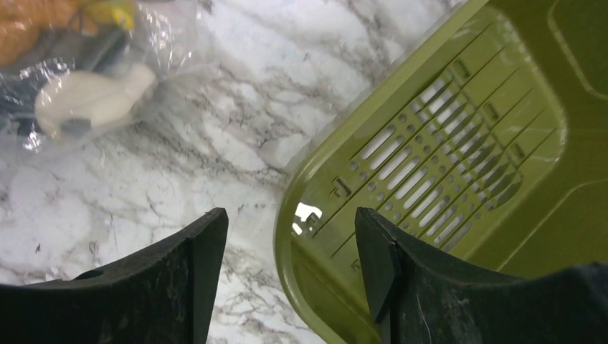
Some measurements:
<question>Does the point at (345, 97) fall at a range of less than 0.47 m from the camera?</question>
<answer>Yes</answer>
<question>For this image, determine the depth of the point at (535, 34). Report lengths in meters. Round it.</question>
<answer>0.34 m</answer>
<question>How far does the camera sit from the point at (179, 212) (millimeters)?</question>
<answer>321 mm</answer>
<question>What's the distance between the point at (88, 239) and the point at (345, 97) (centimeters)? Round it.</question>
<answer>30 cm</answer>
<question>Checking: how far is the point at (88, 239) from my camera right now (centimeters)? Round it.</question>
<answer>30 cm</answer>
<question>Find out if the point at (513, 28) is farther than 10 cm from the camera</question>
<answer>Yes</answer>
